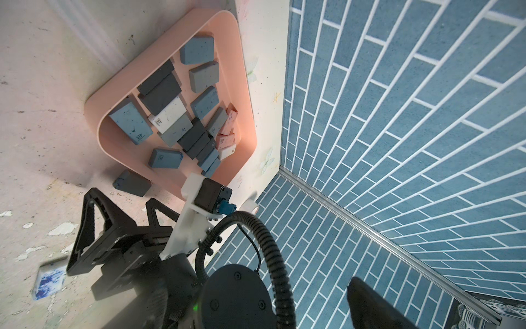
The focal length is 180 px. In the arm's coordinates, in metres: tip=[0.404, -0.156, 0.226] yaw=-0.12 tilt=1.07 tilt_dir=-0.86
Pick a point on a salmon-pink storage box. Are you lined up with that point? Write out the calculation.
Salmon-pink storage box: pixel (92, 106)
Where the gripper would land, going straight down: (54, 98)
Error right in the picture ≈ 0.015 m
Error up in the picture ≈ -0.008 m
Picture right, in the arm's axes = (cos(yaw), sin(yaw)) = (cos(-0.12), sin(-0.12)) = (0.993, -0.120)
Picture up, in the arm's axes = (-sin(yaw), cos(yaw)) = (0.120, 0.993)
Move = error right × picture right + error up × picture up = 0.015 × (0.993, -0.120) + (-0.008) × (0.120, 0.993) = (0.014, -0.010) m
New position = tip + move = (0.404, -0.156) + (0.014, -0.010) = (0.418, -0.166) m
Distance to move = √(0.014² + (-0.010)²) = 0.017 m
Lined up (within 0.02 m)? 0.017 < 0.02, so yes
